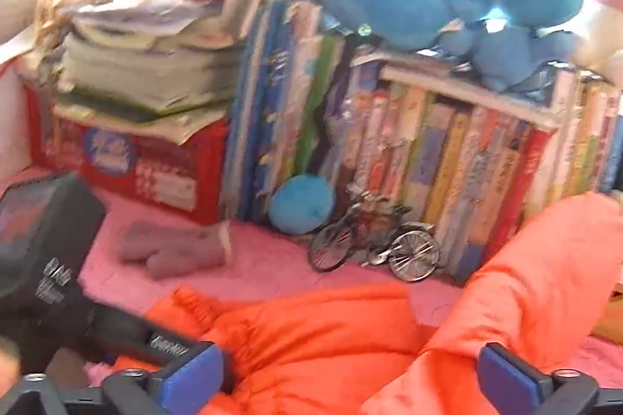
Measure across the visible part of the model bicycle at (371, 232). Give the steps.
Real span ≈ 13.7 cm
Edges: (322, 227), (434, 240)
Apparent span = √((434 − 322)² + (240 − 227)²) = 113 px
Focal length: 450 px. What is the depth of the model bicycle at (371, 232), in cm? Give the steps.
Distance = focal length × real span / apparent span = 450 × 13.7 / 113 = 54.6 cm
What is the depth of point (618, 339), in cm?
48.4
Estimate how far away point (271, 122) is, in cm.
47.6
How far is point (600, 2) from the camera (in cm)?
40.6
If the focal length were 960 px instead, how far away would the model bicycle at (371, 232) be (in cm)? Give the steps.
Distance = focal length × real span / apparent span = 960 × 13.7 / 113 = 116.4 cm
